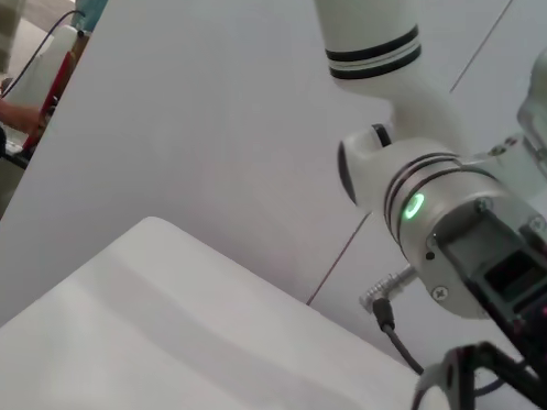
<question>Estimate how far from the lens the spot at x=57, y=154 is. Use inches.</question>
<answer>approximately 30.7 inches</answer>
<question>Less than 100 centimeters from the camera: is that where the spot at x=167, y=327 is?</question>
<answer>yes</answer>
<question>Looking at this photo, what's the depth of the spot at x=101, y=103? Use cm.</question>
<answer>approximately 75.8 centimeters</answer>
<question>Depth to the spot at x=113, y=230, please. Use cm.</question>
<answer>approximately 79.0 centimeters</answer>
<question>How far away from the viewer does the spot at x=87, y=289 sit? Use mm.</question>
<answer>approximately 508 millimeters</answer>
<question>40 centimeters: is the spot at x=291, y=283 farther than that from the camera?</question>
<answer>yes</answer>
